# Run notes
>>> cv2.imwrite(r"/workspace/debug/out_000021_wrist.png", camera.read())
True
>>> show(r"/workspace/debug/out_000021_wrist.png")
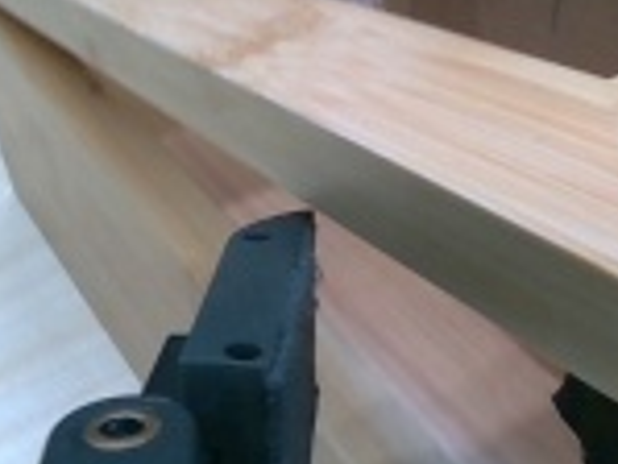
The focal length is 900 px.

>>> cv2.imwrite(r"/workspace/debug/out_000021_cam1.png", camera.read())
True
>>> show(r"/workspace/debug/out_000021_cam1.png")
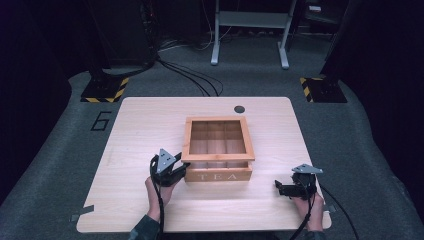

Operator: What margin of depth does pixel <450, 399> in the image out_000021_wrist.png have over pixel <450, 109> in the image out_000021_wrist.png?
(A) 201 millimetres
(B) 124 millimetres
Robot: (B)
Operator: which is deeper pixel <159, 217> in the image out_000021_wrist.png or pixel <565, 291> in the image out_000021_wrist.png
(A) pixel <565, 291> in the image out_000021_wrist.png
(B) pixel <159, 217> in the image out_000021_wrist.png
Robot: (B)
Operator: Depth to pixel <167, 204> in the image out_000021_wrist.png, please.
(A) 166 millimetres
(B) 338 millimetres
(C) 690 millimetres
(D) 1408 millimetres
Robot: (A)
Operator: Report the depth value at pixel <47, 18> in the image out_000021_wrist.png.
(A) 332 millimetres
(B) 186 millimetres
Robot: (B)
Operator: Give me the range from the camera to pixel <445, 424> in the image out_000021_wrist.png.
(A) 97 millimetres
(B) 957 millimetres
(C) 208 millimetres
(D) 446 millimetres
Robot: (C)
